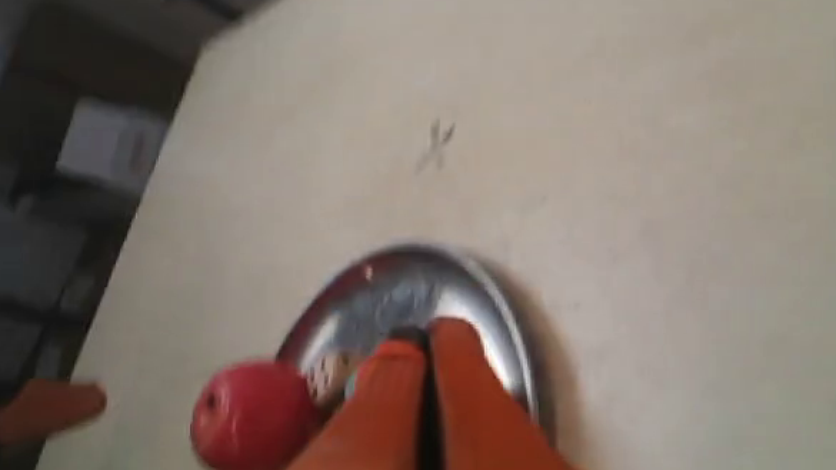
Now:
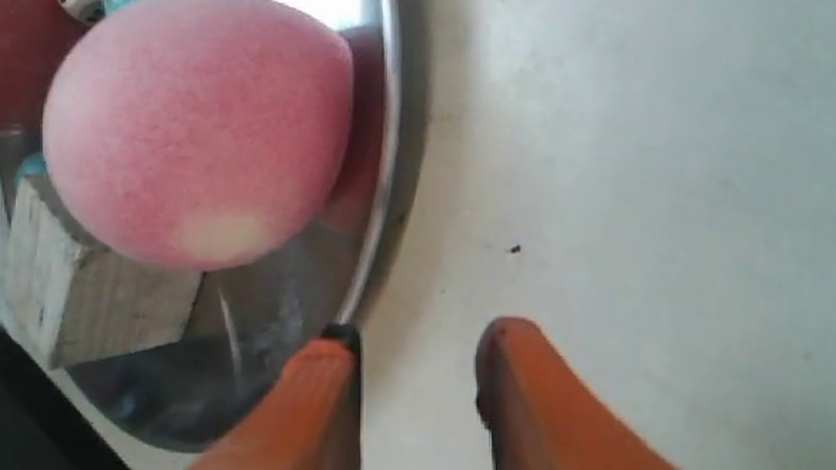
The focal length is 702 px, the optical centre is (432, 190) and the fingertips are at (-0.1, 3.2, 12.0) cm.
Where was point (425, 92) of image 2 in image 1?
[551, 414]
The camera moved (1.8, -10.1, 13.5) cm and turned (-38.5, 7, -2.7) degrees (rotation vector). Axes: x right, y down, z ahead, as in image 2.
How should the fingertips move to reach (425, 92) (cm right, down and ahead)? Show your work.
Same point in image 1: (551, 414)
Lens distortion: small
Without the rotation = (551, 414) rotated by (38.5, -7, 2.7) degrees = (463, -73)
Disparity in y = -73 − 92 = -165 px
Pixels from centre = -73 − 190 = -263 px
Depth = (focal length × move down − pixels from centre × move ahead) ÷ disparity = (702 × (-10.1) − (-263) × 13.5) ÷ (-165) = (-7090.2 − (-3550.5)) ÷ (-165) = -3539.7 ÷ (-165) = 21.5 cm
Right of the camera = (x − centre x) × depth ÷ focal length = (425 − 432) × 21.5 ÷ 702 = -0.2 cm
Down from the camera = (y − centre y) × depth ÷ focal length = (92 − 190) × 21.5 ÷ 702 = -3.0 cm
From the fingertips = (right, down, depth) − fingertips = (-0.2, -3.0, 21.5) − (-0.1, 3.2, 12.0) = (-0.1, -6.2, 9.5) cm
Would closing now pinch that exact spot? no
